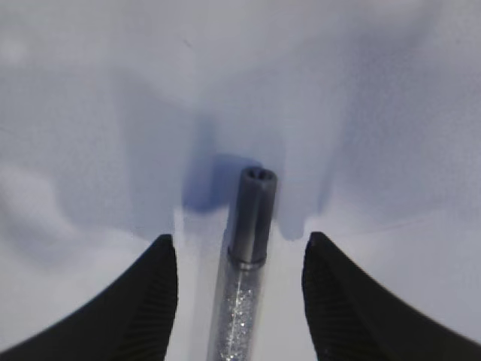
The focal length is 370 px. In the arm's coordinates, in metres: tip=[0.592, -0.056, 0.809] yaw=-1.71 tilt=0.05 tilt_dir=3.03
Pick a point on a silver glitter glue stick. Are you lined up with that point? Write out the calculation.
Silver glitter glue stick: at (239, 280)
Where the gripper would land: (238, 242)
Offset right in the image: about 0.000 m
Offset up in the image: about -0.015 m
Image right, in the arm's axes = (cos(yaw), sin(yaw)) = (cos(-1.71), sin(-1.71)) = (-0.139, -0.990)
Image up, in the arm's axes = (-sin(yaw), cos(yaw)) = (0.990, -0.139)
Move = offset right * image right + offset up * image up = 0.000 * (-0.139, -0.990) + (-0.015) * (0.990, -0.139) = (-0.015, 0.002) m
New position = tip + move = (0.592, -0.056) + (-0.015, 0.002) = (0.577, -0.054) m
Length of the move = sqrt((-0.015)^2 + 0.002^2) = 0.015 m
Lined up (within 0.02 m)? 0.015 < 0.02, so yes
